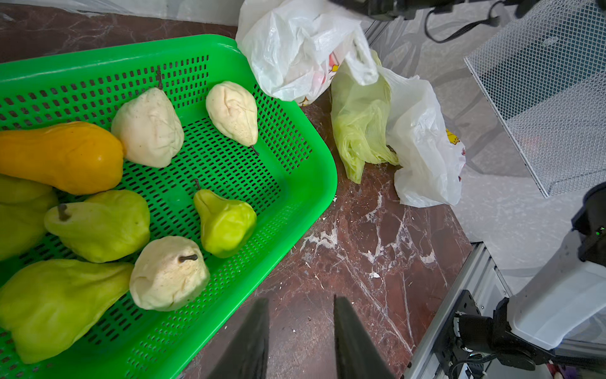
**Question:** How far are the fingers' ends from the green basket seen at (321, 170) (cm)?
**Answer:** Approximately 23.7 cm.

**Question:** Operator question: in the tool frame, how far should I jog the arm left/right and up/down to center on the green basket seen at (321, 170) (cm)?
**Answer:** 3.0 cm to the right; 3.4 cm down.

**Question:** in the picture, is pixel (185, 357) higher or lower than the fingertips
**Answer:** Lower.

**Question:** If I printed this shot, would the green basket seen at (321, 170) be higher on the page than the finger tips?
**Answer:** Yes.

